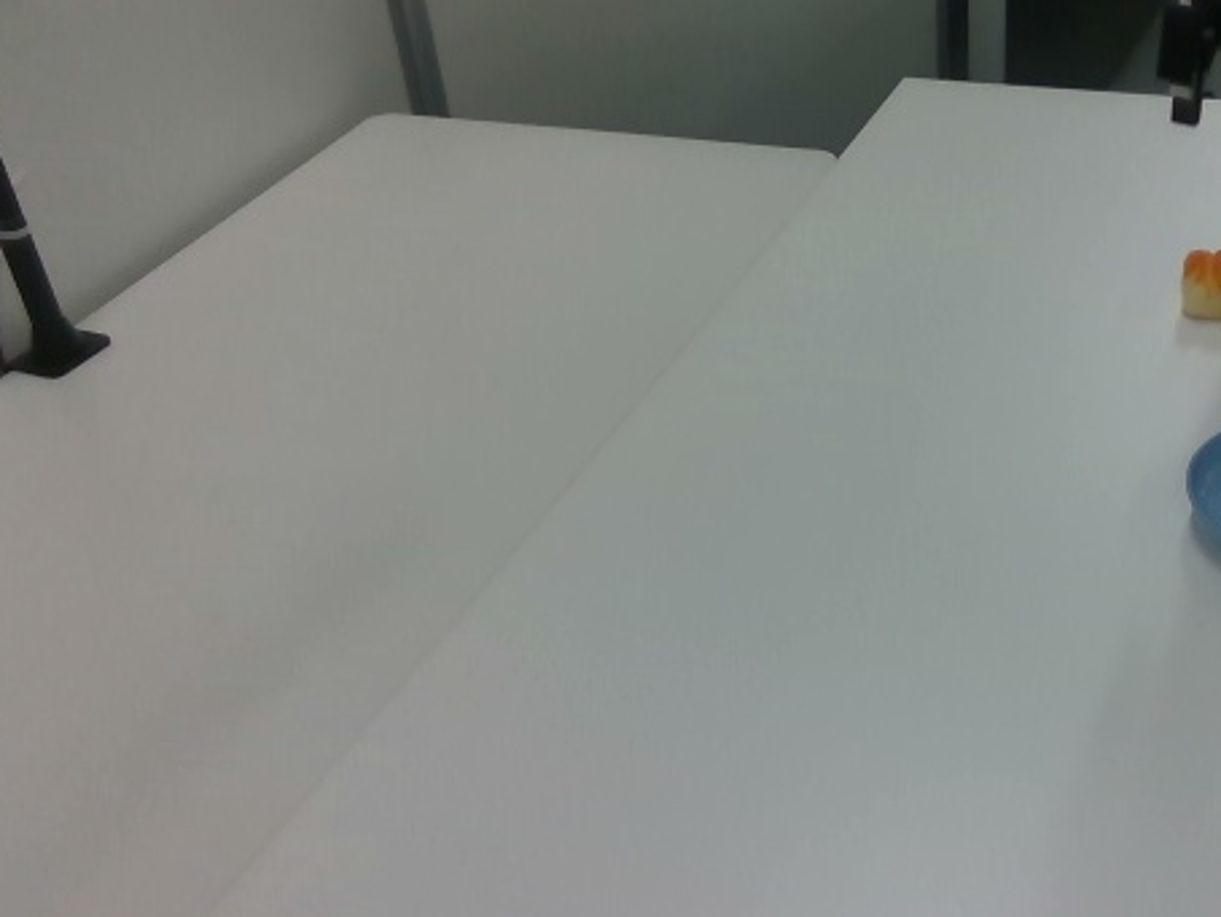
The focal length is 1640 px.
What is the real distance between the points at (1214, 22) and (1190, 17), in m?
0.043
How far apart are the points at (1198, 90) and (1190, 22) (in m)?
0.064
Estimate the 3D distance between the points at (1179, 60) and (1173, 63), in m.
0.012
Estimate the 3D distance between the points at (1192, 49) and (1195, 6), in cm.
3.0
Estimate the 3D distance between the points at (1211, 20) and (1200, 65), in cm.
3.3
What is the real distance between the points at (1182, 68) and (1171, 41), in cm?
2.2
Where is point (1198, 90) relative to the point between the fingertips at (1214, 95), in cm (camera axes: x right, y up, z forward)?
-2.5, -1.0, -5.2
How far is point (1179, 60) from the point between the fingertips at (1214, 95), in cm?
7.1
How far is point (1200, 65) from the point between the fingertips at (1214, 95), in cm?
7.4
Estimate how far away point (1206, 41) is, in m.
1.198
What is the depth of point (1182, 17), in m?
1.167
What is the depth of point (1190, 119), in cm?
122.8
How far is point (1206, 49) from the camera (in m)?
1.197
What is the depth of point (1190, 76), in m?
1.186
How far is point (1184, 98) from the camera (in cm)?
121.8
